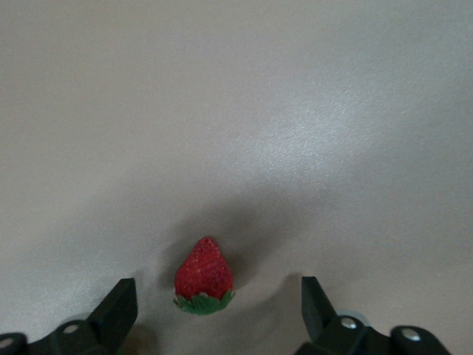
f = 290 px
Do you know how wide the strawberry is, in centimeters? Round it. 3
